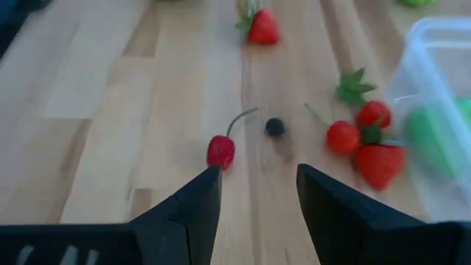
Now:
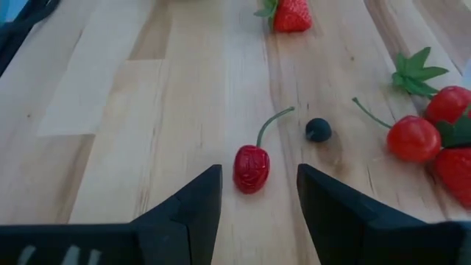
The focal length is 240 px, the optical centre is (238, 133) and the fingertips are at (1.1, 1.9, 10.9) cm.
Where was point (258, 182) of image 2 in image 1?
[225, 165]
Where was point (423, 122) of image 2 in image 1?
[350, 126]
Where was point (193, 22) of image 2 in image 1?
[181, 28]
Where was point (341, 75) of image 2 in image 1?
[299, 83]
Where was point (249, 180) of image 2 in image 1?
[218, 163]
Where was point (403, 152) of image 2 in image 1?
[335, 147]
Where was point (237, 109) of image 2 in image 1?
[213, 106]
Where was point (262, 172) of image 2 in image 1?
[228, 157]
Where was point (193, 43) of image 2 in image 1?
[179, 46]
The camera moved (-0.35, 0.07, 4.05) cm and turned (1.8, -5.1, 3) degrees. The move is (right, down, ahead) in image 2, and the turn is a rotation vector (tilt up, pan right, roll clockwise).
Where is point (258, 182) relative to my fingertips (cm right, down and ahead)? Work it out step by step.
Match in image 1: (225, 165)
Lens distortion: small
With the camera's turn undone = (225, 165) rotated by (-1.8, 5.1, -3) degrees = (248, 173)
Parallax in x = 248 − 258 = -10 px
Pixels from centre = 248 − 238 = 10 px
Depth = (focal length × move right − pixels from centre × move ahead) / parallax = (240 × (-0.35) − 10 × 4.05) / (-10) = (-84 − 40.5) / (-10) = -124.5 / (-10) = 12.4 cm
Right of the camera = (x − centre x) × depth / focal length = (258 − 238) × 12.4 / 240 = 1.0 cm
Down from the camera = (y − centre y) × depth / focal length = (182 − 133) × 12.4 / 240 = 2.5 cm
From the fingertips = (right, down, depth) − fingertips = (1.0, 2.5, 12.4) − (1.1, 1.9, 10.9) = (-0.1, 0.6, 1.5) cm
Between the fingers? maybe
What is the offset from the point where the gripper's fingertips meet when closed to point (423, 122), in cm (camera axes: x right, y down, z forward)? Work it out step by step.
Match in image 1: (350, 126)
Lens distortion: small
With the camera's turn undone = (350, 126) rotated by (-1.8, 5.1, -3) degrees = (377, 127)
Parallax in x = 377 − 423 = -46 px
Pixels from centre = 377 − 238 = 139 px
Depth = (focal length × move right − pixels from centre × move ahead) / parallax = (240 × (-0.35) − 139 × 4.05) / (-46) = (-84 − 562.95) / (-46) = -646.95 / (-46) = 14.1 cm
Right of the camera = (x − centre x) × depth / focal length = (423 − 238) × 14.1 / 240 = 10.9 cm
Down from the camera = (y − centre y) × depth / focal length = (122 − 133) × 14.1 / 240 = -0.6 cm
From the fingertips = (right, down, depth) − fingertips = (10.9, -0.6, 14.1) − (1.1, 1.9, 10.9) = (9.8, -2.5, 3.2) cm
Between the fingers? no
